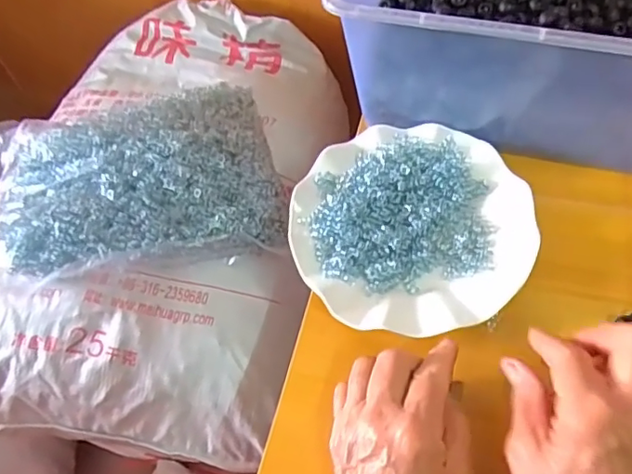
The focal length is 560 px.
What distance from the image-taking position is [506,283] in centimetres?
40.1

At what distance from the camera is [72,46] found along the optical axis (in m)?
1.164

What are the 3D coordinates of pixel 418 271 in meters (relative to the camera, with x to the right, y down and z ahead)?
(0.078, 0.026, 0.422)

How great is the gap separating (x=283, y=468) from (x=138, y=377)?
194 mm

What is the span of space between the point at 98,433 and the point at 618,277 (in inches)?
18.57

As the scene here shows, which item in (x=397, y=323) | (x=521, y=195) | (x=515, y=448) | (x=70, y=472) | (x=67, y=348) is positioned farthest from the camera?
(x=70, y=472)

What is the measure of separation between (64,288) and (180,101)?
0.212 metres

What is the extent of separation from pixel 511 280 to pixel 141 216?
0.324 metres

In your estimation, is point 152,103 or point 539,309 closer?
point 539,309

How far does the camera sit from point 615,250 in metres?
0.429

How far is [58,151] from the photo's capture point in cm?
54.3

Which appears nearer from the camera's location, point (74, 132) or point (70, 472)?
point (74, 132)

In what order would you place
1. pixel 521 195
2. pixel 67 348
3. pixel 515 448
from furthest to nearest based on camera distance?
pixel 67 348 → pixel 521 195 → pixel 515 448

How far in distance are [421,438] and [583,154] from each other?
0.287 metres

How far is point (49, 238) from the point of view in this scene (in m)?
0.510

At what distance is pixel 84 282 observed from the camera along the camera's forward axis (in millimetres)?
509

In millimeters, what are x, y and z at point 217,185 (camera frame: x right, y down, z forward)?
(-92, -48, 526)

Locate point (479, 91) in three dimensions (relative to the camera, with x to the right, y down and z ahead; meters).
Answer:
(0.129, -0.115, 0.441)

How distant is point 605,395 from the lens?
267 millimetres

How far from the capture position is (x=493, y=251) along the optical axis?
1.375ft

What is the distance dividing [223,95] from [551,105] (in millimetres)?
329

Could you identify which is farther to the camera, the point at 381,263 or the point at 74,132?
the point at 74,132

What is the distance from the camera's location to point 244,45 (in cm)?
70.6
